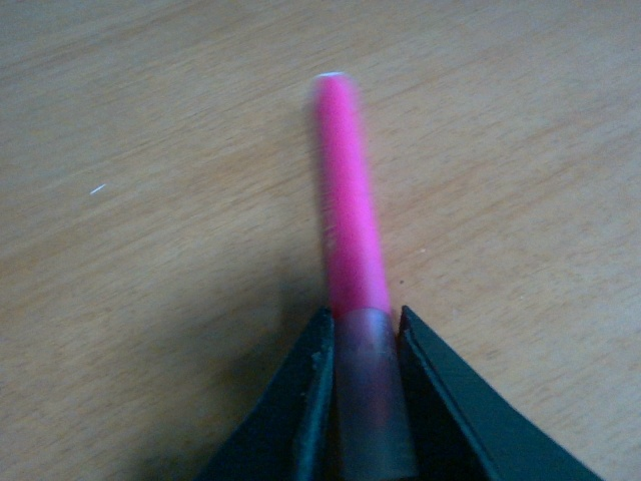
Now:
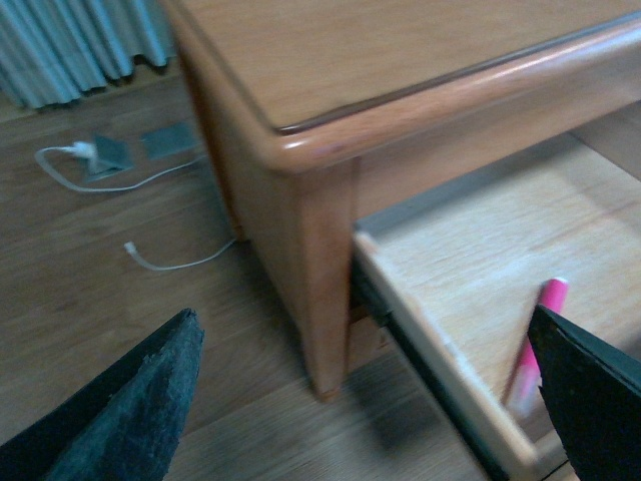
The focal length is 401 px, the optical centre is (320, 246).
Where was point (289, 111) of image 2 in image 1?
out of view
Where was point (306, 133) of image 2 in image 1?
out of view
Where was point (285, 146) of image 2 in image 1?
out of view
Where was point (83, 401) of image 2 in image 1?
on the gripper
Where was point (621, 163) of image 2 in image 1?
out of view
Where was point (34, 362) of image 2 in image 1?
out of view
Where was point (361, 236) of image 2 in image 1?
out of view
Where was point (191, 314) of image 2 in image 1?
on the gripper
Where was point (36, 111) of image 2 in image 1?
out of view
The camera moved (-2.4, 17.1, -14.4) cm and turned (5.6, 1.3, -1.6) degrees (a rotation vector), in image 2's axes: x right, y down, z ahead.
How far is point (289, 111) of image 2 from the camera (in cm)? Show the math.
Match in image 1: out of view, so can't triangulate
Depth by eye ≈ 20.1 cm
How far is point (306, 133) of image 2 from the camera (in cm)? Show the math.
Match in image 1: out of view, so can't triangulate
Depth by eye ≈ 19.3 cm
